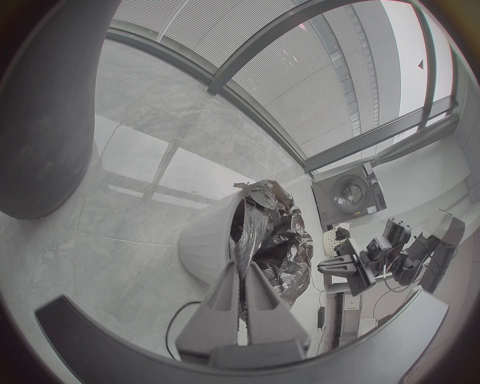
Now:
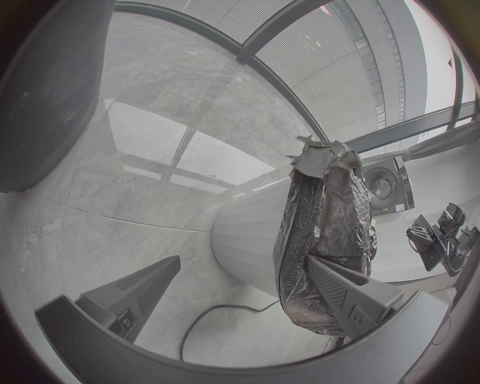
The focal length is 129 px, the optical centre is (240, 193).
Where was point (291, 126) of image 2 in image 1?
[257, 149]
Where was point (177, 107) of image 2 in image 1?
[154, 150]
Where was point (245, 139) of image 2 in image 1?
[210, 170]
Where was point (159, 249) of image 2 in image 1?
[147, 258]
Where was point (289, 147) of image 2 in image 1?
[252, 170]
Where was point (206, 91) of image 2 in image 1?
[178, 131]
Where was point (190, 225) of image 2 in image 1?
[168, 241]
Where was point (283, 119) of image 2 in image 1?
[249, 144]
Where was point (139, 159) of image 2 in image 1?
[129, 195]
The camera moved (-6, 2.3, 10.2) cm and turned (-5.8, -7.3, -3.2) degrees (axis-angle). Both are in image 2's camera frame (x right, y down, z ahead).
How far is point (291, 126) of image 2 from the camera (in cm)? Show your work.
Match in image 1: (257, 149)
Lens distortion: too large to triangulate
Depth by eye: about 65.5 cm
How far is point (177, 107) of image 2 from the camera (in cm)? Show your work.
Match in image 1: (154, 150)
Lens distortion: too large to triangulate
Depth by eye: about 25.3 cm
